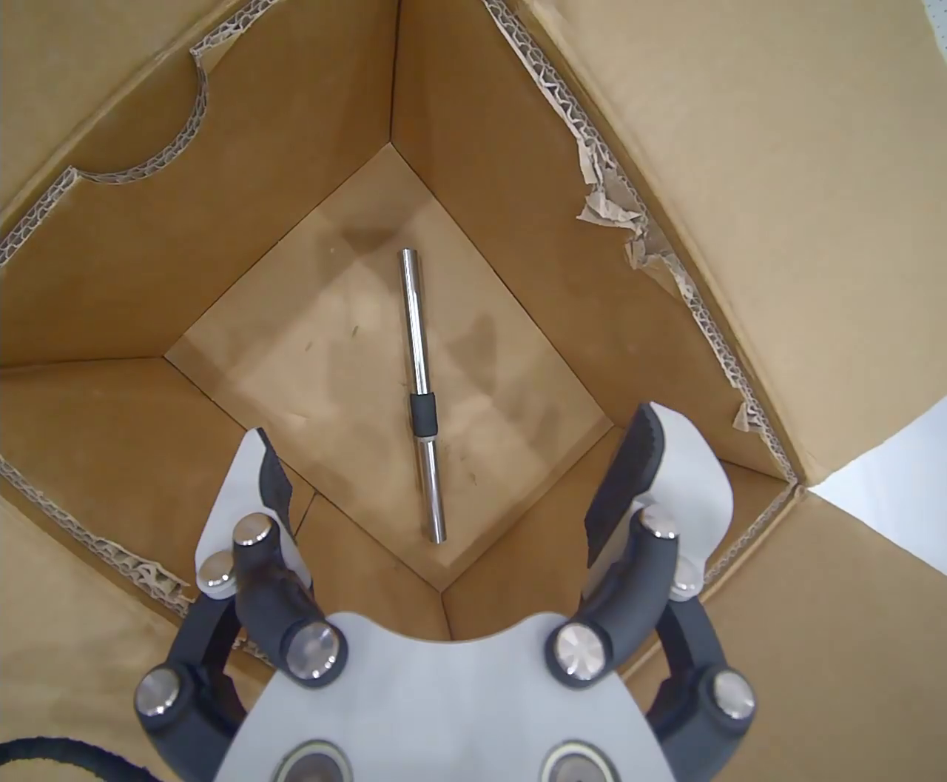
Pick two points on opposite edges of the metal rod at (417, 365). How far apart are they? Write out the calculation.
Actual size ≈ 22.6 cm
Endpoints: (405, 248), (437, 543)
Apparent size = √((437 − 405)² + (543 − 248)²) = 297 px
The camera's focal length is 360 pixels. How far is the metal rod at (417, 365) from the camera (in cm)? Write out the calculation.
Distance from the camera = focal length × actual size / apparent size = 360 × 22.6 / 297 = 27.4 cm
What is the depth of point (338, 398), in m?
0.27
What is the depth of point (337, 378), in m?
0.27
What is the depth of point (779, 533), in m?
0.18
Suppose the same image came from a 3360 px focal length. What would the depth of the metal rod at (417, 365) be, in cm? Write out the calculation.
Distance from the camera = focal length × actual size / apparent size = 3360 × 22.6 / 297 = 255.7 cm
